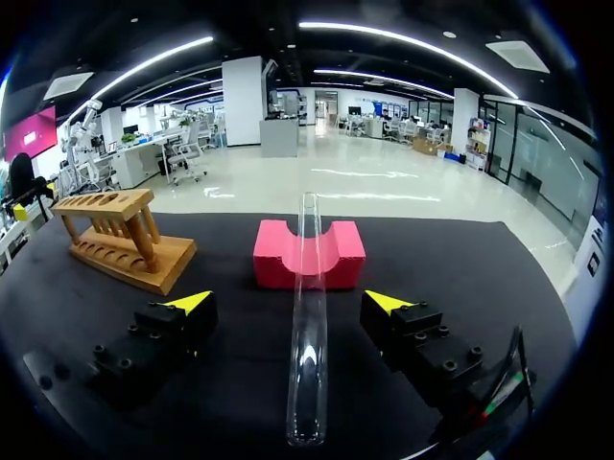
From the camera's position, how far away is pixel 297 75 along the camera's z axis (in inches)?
185.56

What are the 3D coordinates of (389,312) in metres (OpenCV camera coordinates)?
(0.042, 0.040, 0.076)

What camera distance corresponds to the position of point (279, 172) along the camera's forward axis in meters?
2.927

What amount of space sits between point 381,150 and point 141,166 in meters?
5.019

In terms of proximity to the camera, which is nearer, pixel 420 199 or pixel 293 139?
pixel 420 199

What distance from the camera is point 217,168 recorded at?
3.243m

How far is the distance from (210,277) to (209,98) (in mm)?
6484

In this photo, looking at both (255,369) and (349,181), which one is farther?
(349,181)

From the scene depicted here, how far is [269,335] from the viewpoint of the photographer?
11.9cm

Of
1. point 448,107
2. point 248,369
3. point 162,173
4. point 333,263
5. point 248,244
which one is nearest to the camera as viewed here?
point 248,369

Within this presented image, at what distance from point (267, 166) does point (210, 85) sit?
401.6 centimetres

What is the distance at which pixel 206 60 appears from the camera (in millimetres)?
3344

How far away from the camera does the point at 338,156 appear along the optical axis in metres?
3.650

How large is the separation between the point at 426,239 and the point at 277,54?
5.131 meters

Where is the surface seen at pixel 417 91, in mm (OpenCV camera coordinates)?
(4004, -4273, 4616)

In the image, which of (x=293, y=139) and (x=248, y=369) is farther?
(x=293, y=139)

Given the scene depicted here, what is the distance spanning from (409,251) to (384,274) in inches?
2.02

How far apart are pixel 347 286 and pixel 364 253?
0.033m

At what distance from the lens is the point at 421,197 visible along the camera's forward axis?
2250 mm

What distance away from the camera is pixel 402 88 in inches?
186.53

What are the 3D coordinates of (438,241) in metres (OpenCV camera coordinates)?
(0.179, 0.022, 0.204)

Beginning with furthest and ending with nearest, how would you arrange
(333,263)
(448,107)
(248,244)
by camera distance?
1. (448,107)
2. (248,244)
3. (333,263)

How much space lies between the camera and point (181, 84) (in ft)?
14.409
